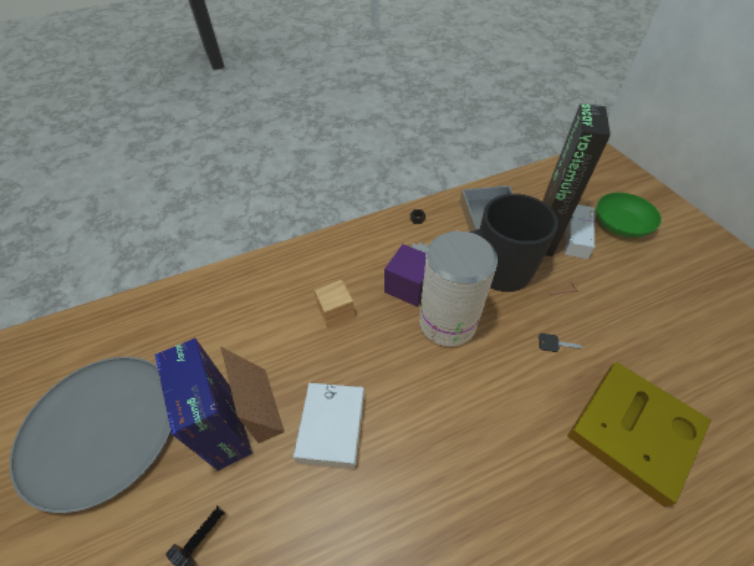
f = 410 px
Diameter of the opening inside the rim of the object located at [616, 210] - 7.9cm
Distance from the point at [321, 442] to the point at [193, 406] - 12.3cm
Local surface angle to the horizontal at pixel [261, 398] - 70°
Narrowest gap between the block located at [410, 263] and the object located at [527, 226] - 1.5cm
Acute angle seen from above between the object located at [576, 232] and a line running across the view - 73°
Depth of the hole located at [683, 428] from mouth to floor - 0.6cm
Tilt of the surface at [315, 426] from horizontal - 0°
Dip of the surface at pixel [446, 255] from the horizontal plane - 0°
